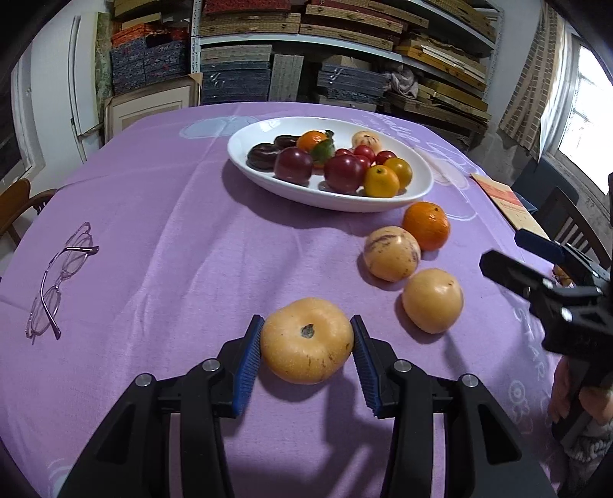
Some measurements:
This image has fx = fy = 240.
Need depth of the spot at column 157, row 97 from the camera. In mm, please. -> 847
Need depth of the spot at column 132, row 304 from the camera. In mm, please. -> 137
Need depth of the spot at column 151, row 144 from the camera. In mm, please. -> 329
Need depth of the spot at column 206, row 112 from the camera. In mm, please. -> 478
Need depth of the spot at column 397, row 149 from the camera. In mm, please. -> 314
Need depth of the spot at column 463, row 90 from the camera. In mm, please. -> 1027
